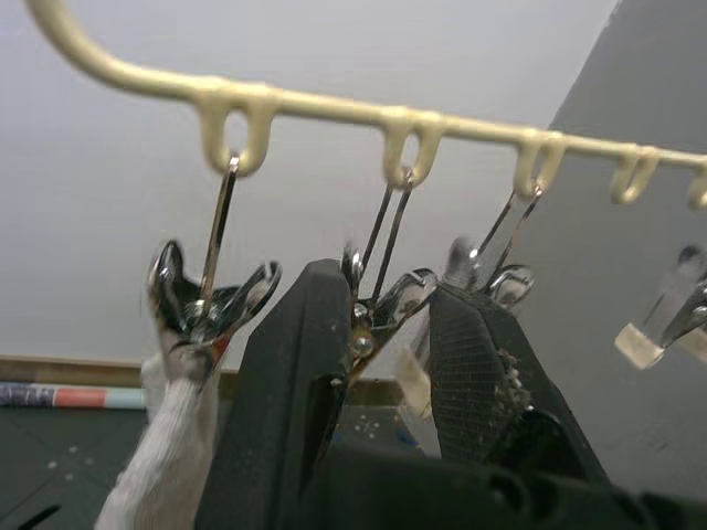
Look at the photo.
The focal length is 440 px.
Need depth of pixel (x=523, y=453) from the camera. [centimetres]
Close to 6.4 centimetres.
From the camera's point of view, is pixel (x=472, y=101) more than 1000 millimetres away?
No.
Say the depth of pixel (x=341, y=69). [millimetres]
Its depth is about 605 millimetres.
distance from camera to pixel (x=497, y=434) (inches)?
That's 2.6 inches.
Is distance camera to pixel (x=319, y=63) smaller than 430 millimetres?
No.
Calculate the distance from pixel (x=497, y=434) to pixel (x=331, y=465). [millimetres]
About 26 millimetres apart.
